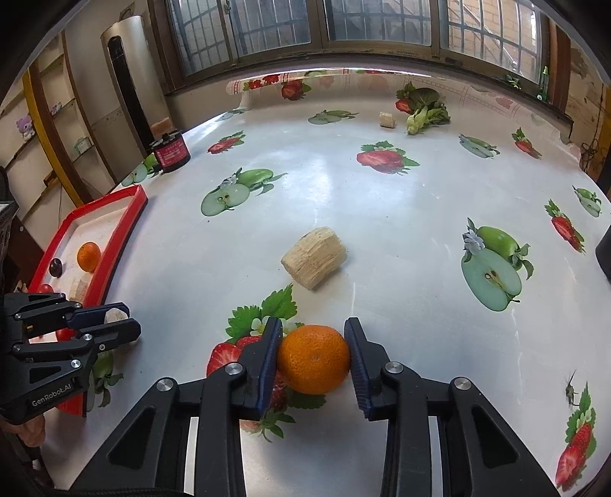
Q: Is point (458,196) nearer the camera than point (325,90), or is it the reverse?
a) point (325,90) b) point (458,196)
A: b) point (458,196)
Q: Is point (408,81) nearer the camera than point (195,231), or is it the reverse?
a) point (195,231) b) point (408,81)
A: a) point (195,231)
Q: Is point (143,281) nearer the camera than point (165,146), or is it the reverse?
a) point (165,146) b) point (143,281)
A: b) point (143,281)
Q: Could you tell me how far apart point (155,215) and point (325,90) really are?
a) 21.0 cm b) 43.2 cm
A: b) 43.2 cm
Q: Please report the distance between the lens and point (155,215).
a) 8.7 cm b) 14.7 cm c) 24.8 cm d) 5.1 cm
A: c) 24.8 cm
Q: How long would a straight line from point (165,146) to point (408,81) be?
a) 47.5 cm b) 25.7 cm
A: a) 47.5 cm
